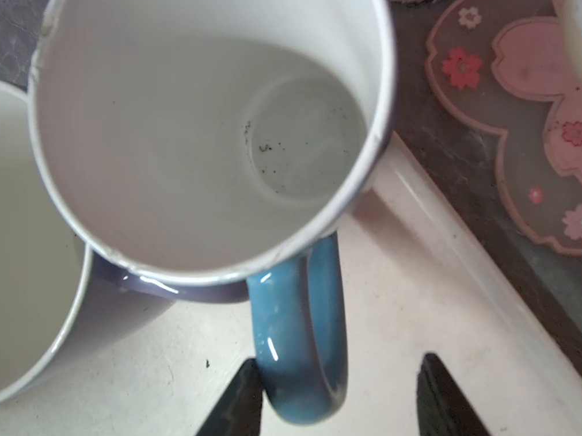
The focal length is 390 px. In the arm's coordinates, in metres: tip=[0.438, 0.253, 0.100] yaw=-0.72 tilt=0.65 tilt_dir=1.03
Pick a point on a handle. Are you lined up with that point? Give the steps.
Handle: at (303, 345)
Spot straight below the gripper: (336, 384)
Gap right in the image ≈ -0.006 m
Gap up in the image ≈ 0.010 m
Image right, in the arm's axes = (cos(yaw), sin(yaw)) = (cos(-0.72), sin(-0.72)) = (0.752, -0.659)
Image up, in the arm's axes = (-sin(yaw), cos(yaw)) = (0.659, 0.752)
Move = gap right × image right + gap up × image up = -0.006 × (0.752, -0.659) + 0.010 × (0.659, 0.752) = (0.002, 0.011) m
Goal = tip + move = (0.438, 0.253) + (0.002, 0.011) = (0.440, 0.264) m
Distance to move = √(0.002² + 0.011²) = 0.011 m
Lined up (within 0.02 m)? 0.011 < 0.02, so yes
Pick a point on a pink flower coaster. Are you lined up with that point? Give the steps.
Pink flower coaster: at (530, 75)
Spot straight below the gripper: (336, 384)
Gap right in the image ≈ 0.077 m
Gap up in the image ≈ 0.099 m
Image right, in the arm's axes = (cos(yaw), sin(yaw)) = (cos(-0.72), sin(-0.72)) = (0.752, -0.659)
Image up, in the arm's axes = (-sin(yaw), cos(yaw)) = (0.659, 0.752)
Move = gap right × image right + gap up × image up = 0.077 × (0.752, -0.659) + 0.099 × (0.659, 0.752) = (0.123, 0.024) m
Goal = tip + move = (0.438, 0.253) + (0.123, 0.024) = (0.561, 0.277) m
Distance to move = √(0.123² + 0.024²) = 0.125 m
Lined up (within 0.02 m)? 0.125 ≥ 0.02, so no
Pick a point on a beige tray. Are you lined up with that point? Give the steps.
Beige tray: at (124, 423)
Spot straight below the gripper: (336, 384)
Gap right in the image ≈ -0.113 m
Gap up in the image ≈ -0.050 m
Image right, in the arm's axes = (cos(yaw), sin(yaw)) = (cos(-0.72), sin(-0.72)) = (0.752, -0.659)
Image up, in the arm's axes = (-sin(yaw), cos(yaw)) = (0.659, 0.752)
Move = gap right × image right + gap up × image up = -0.113 × (0.752, -0.659) + (-0.050) × (0.659, 0.752) = (-0.118, 0.037) m
Goal = tip + move = (0.438, 0.253) + (-0.118, 0.037) = (0.320, 0.290) m
Distance to move = √((-0.118)² + 0.037²) = 0.124 m
Lined up (within 0.02 m)? 0.124 ≥ 0.02, so no
